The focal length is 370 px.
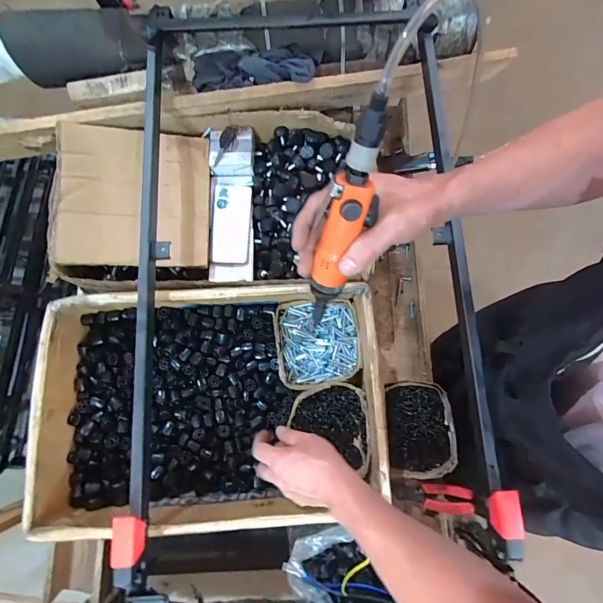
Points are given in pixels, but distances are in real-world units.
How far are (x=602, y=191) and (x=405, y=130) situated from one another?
55.5cm

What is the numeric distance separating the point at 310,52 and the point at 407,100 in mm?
256

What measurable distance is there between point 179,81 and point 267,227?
330mm

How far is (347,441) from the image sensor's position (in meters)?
0.65

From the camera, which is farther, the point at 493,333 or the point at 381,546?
the point at 493,333

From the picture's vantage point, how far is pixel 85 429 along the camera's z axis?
0.62 m

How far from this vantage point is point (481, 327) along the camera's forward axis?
61.4 cm

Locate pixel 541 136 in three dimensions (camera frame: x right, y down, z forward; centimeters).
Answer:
(24.6, -16.9, 36.7)

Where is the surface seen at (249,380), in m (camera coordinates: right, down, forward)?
(-0.099, 0.152, 0.710)

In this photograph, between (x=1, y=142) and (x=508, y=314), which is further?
(x=1, y=142)

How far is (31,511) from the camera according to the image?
52.3 centimetres

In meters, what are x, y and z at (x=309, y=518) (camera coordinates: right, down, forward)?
(0.012, 0.307, 0.522)

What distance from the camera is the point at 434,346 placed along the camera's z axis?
1.06m

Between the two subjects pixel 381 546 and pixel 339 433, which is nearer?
pixel 381 546

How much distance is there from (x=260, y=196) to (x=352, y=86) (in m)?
0.27

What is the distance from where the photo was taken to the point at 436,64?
658 mm

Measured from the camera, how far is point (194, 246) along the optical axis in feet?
2.24

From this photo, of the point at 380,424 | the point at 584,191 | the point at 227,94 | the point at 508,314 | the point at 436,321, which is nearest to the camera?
the point at 584,191

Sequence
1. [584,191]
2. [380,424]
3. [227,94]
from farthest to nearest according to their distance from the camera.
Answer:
[227,94], [380,424], [584,191]

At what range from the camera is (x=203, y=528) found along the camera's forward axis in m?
0.52

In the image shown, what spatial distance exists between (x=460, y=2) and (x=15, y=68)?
0.92 metres

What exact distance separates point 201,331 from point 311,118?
0.46 meters

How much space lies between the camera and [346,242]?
13.98 inches
